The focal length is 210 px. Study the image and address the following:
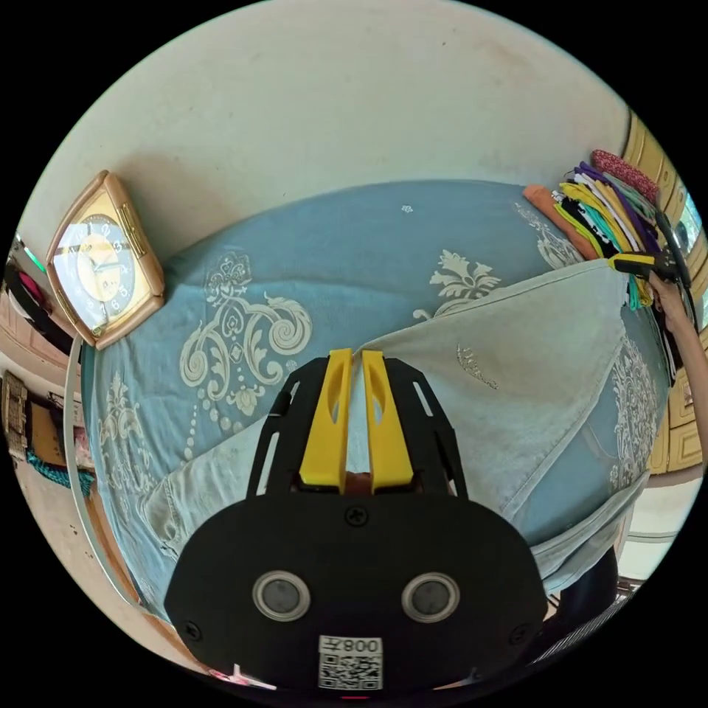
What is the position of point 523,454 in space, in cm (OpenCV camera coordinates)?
(19.2, 10.9, 17.9)

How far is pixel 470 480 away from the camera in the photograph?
17.3 centimetres

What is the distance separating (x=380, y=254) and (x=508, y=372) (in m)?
0.234

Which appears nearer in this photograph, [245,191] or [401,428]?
[401,428]

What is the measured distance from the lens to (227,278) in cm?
28.3

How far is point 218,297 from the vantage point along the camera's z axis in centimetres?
27.5

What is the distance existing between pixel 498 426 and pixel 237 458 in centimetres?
28.8

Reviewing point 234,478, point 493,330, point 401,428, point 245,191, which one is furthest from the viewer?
point 245,191

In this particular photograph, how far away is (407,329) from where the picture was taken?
23.9 centimetres

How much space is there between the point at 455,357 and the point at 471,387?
0.038 metres

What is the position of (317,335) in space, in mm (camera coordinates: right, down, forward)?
(-48, -30, 244)

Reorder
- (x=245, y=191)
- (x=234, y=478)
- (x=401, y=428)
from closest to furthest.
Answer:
1. (x=401, y=428)
2. (x=234, y=478)
3. (x=245, y=191)

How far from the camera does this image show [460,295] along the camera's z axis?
0.826 ft

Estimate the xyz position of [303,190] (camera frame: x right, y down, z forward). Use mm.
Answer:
(-108, -340, 327)

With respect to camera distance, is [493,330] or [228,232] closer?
[493,330]

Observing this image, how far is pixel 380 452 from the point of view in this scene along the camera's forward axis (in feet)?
0.227

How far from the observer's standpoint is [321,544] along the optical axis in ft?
0.132

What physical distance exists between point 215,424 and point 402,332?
25.7 centimetres

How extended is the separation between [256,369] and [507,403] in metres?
0.299

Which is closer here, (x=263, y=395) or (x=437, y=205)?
(x=263, y=395)

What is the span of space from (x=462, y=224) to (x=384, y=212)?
142 mm

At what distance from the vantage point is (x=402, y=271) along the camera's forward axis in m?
0.267

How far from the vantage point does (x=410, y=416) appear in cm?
8.1
